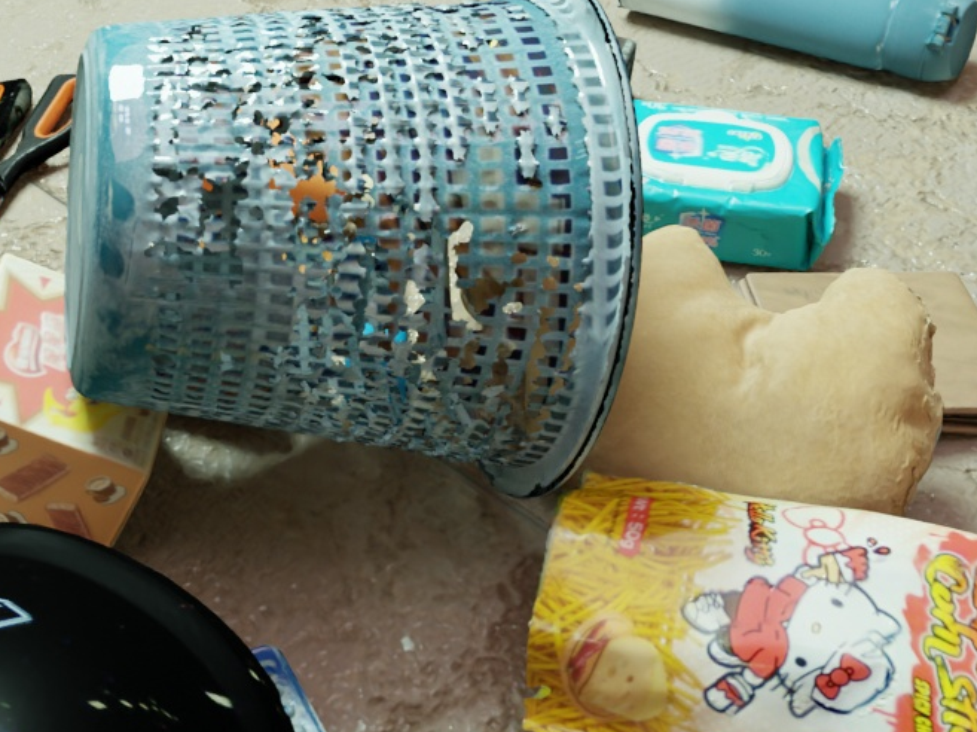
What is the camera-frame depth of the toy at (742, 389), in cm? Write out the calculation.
Edges: (625, 349), (943, 419)
Real span parallel to the image plane ≈ 14.5 cm
Apparent span = sqrt((943 - 625)^2 + (419 - 349)^2) = 326 px
Focal length ≈ 1360 px
Distance from the camera = focal length * real span / apparent span = 1360 * 14.5 / 326 = 60.5 cm
